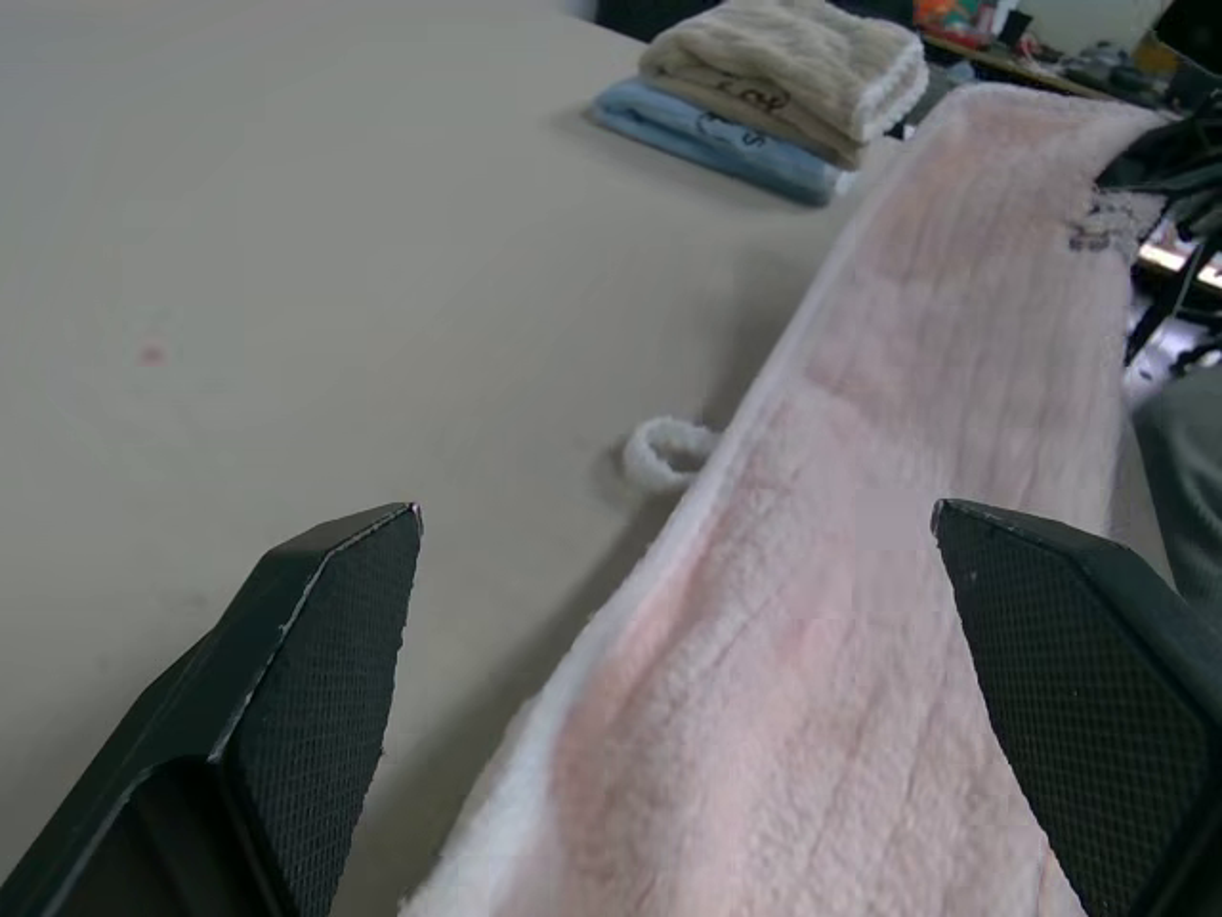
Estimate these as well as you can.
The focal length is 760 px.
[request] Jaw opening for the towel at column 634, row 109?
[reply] 2.8 cm
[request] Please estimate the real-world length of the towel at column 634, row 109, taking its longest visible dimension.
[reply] 16.6 cm
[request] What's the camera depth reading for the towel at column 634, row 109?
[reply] 48.6 cm
